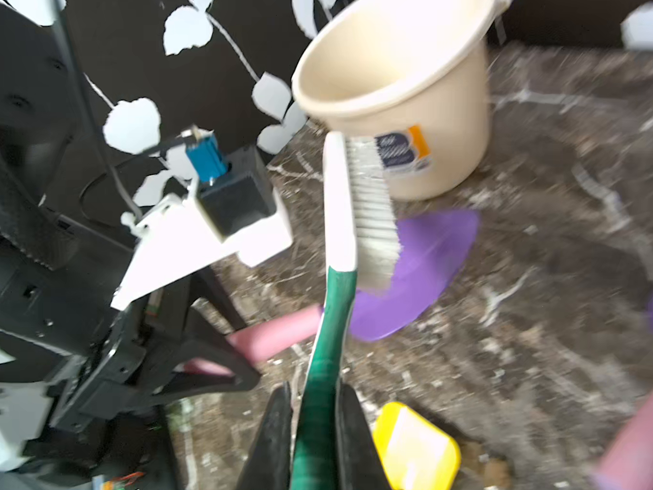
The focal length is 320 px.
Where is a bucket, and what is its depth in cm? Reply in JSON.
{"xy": [427, 84], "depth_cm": 27.0}
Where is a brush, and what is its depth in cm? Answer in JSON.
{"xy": [363, 244], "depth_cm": 12.6}
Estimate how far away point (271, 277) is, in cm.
48.3
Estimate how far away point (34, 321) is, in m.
0.149
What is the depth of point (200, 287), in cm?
20.6
